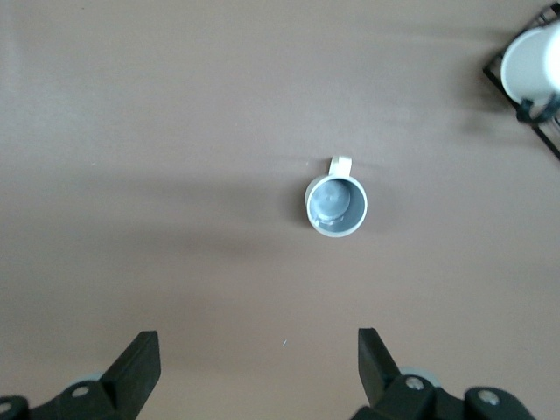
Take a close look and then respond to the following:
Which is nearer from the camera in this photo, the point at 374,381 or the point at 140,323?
the point at 374,381

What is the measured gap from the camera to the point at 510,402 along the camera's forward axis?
93mm

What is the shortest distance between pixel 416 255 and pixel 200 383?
1.451ft

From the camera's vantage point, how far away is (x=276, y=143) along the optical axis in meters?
0.54

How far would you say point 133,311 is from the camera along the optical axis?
1.924 ft

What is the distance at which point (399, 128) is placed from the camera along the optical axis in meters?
0.53

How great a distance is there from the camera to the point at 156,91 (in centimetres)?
52.7

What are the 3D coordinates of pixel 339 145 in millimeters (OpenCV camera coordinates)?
(90, -105, 539)

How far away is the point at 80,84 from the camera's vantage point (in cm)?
52.6

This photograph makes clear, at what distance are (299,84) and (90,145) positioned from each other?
348 mm

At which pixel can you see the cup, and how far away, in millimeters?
[336,206], 545 millimeters

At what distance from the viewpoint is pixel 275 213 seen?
55.7 centimetres

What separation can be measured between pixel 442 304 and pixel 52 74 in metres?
0.74

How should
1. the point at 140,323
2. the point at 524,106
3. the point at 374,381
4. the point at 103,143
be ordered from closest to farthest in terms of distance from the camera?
1. the point at 374,381
2. the point at 524,106
3. the point at 103,143
4. the point at 140,323

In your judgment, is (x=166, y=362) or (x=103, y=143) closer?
(x=103, y=143)

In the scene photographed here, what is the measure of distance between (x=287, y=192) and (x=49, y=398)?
576 mm

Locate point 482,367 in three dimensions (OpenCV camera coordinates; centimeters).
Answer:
(35.6, 27.7, 59.6)

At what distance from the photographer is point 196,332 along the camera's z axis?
592 millimetres
